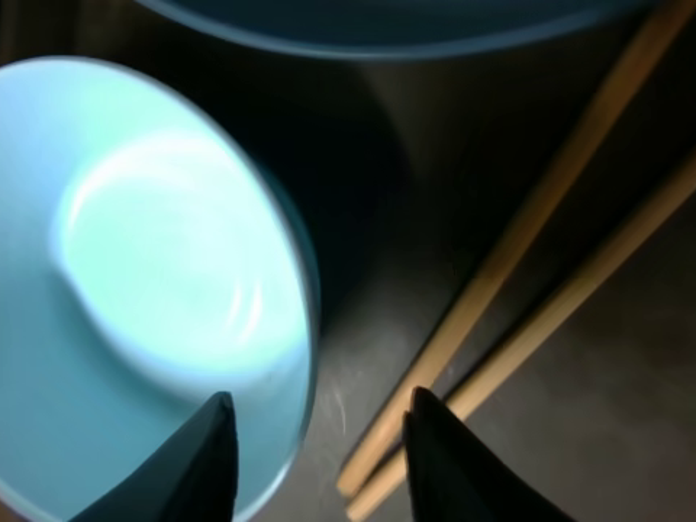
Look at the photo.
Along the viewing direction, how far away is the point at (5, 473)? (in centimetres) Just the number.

12.4

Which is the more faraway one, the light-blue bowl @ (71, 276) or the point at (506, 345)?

light-blue bowl @ (71, 276)

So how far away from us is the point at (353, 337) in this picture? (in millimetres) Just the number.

145

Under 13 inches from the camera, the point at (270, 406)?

Yes

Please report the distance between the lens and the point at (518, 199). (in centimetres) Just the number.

12.8

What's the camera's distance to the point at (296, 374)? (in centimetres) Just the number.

13.3

